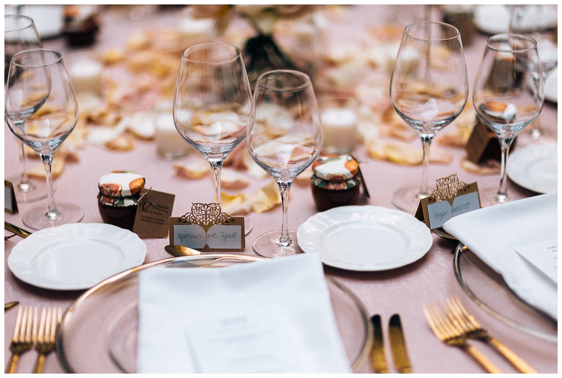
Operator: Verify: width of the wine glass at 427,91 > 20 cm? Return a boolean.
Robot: False
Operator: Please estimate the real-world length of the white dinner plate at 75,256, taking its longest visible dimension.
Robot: 16 cm
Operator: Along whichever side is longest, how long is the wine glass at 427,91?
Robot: 24 cm
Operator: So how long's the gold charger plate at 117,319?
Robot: 31 cm
